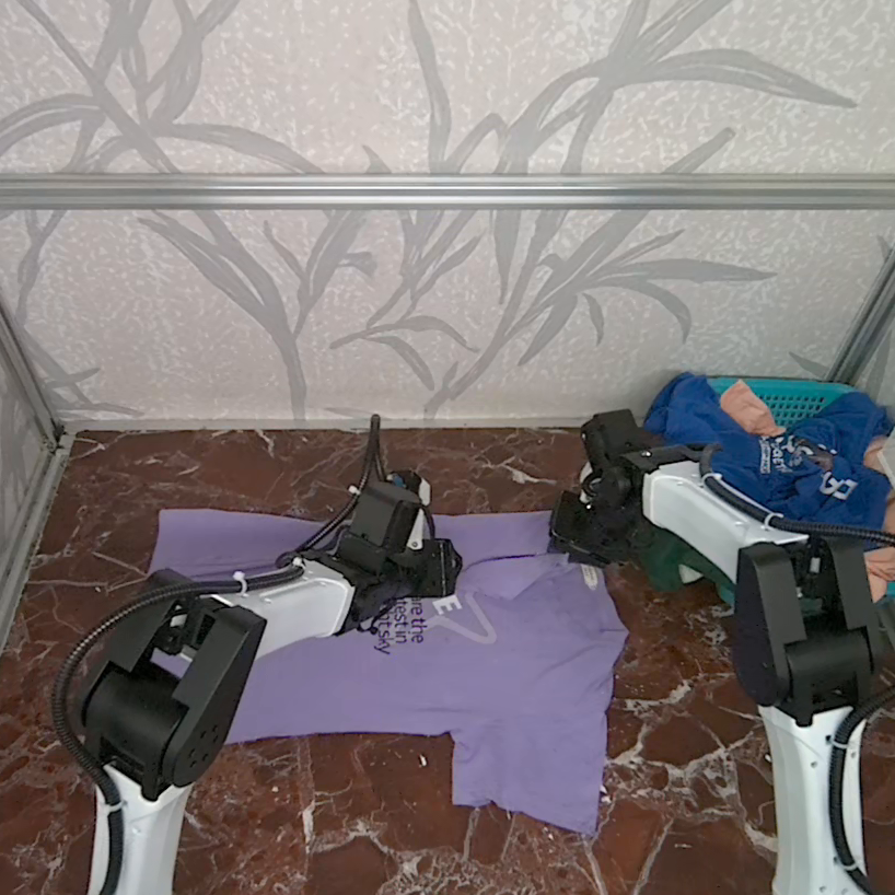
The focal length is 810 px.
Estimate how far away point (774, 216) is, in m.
1.032
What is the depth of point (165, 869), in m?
0.630
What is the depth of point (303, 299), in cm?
111.8
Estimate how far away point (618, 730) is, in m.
0.935
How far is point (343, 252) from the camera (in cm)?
106.2
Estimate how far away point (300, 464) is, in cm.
120.5
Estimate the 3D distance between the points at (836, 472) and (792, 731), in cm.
54.4
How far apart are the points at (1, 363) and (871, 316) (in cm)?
121.2
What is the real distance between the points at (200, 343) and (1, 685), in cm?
52.9
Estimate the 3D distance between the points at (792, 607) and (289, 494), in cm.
72.1
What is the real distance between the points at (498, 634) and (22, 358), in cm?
77.4
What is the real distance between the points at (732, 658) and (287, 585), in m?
0.371
